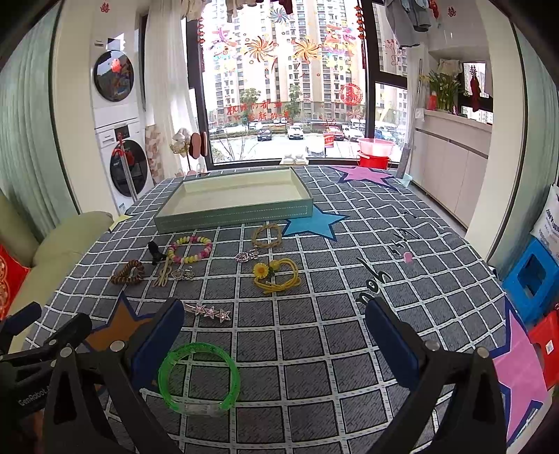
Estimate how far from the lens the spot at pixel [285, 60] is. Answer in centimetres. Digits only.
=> 157.4
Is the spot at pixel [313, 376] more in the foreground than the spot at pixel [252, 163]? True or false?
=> true
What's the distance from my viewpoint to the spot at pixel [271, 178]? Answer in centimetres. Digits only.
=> 53.2
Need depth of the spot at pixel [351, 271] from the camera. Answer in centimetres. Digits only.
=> 26.1
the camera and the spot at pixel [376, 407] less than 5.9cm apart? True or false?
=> false
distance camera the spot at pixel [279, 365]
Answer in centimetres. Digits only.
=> 16.7
